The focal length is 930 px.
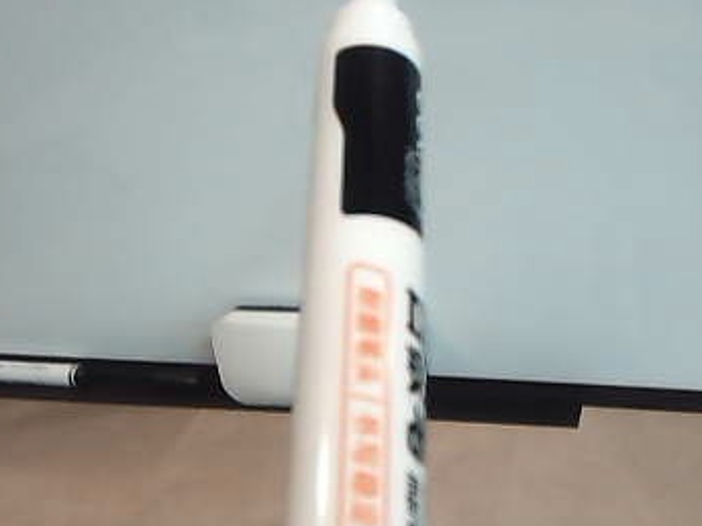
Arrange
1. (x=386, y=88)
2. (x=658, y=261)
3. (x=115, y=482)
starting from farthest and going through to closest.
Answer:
(x=115, y=482) → (x=658, y=261) → (x=386, y=88)

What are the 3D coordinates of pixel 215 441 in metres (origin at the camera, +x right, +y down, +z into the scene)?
(-0.250, 0.332, 1.746)

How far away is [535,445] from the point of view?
1592 millimetres

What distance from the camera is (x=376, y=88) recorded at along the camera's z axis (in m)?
0.13

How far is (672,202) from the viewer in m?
0.48

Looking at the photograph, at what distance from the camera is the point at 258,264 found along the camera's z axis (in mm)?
569

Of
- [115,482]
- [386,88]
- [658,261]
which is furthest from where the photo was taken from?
[115,482]

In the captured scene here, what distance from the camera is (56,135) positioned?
0.57 metres

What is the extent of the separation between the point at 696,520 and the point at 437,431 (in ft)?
1.60

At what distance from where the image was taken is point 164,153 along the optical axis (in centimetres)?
55.1

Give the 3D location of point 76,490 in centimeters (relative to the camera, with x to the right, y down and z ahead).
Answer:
(-47.7, 40.0, 167.6)

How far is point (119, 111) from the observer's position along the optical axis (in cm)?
54.7

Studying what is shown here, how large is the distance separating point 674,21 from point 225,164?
0.26 metres

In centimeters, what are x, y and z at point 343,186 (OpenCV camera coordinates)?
(-0.1, -1.0, 11.9)

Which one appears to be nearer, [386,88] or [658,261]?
[386,88]

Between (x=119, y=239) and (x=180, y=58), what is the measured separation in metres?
0.13

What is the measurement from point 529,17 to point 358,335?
38.5cm

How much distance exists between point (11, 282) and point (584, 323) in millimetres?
368

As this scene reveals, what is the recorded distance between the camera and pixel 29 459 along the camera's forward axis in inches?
70.28

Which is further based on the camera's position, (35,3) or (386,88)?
(35,3)

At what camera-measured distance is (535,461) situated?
5.088 feet

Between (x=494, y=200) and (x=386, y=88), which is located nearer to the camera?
(x=386, y=88)
